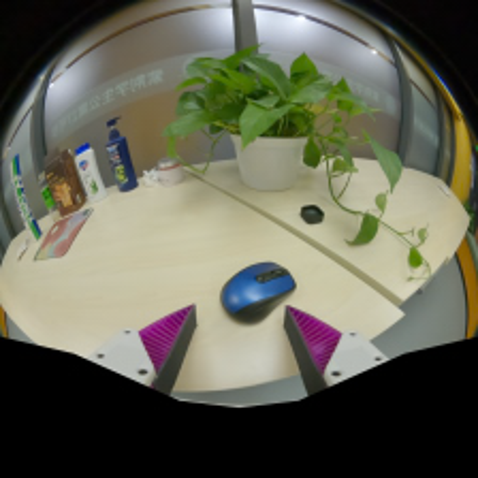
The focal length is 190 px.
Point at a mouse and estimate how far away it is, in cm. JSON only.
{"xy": [257, 289], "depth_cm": 19.4}
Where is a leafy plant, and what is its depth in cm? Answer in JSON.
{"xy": [246, 92], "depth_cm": 26.8}
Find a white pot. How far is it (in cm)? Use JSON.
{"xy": [265, 163], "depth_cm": 36.3}
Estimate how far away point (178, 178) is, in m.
0.473
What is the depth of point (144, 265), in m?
0.270
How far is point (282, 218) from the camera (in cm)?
34.4
